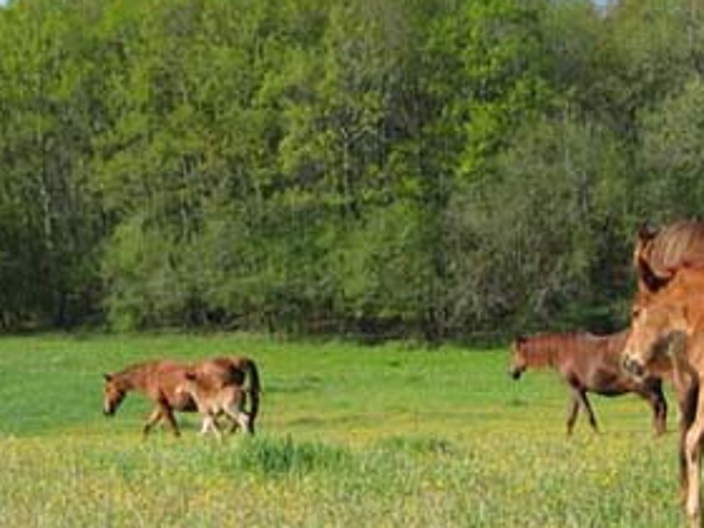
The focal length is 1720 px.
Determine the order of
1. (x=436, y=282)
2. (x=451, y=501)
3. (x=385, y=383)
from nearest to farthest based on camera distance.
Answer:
1. (x=451, y=501)
2. (x=385, y=383)
3. (x=436, y=282)

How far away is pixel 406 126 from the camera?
6605cm

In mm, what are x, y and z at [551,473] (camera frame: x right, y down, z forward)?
(1708, 1793, 14573)

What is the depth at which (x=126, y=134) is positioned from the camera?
68.3 meters

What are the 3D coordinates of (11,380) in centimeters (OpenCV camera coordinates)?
(-1020, 352, 5212)

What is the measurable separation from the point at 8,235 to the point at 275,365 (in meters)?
20.2

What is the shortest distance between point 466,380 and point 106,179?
2378cm

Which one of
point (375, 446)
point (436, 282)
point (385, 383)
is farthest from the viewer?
point (436, 282)

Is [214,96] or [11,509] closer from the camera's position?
[11,509]

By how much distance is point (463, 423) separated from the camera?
3612 centimetres

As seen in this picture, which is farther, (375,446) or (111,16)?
(111,16)

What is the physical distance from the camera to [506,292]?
61838 mm

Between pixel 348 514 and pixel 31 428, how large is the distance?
89.8ft

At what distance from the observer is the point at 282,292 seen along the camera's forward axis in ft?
212

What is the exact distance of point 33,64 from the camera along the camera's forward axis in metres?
71.6

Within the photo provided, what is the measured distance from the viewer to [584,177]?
61285 mm

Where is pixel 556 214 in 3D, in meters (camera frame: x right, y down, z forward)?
(7.31, -1.75, 61.21)

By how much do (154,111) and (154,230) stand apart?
4805 millimetres

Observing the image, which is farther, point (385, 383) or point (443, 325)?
point (443, 325)

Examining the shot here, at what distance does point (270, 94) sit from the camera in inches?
2581

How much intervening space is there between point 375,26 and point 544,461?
5042 centimetres

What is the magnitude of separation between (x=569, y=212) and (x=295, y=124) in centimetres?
1105

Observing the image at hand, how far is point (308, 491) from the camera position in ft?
45.2
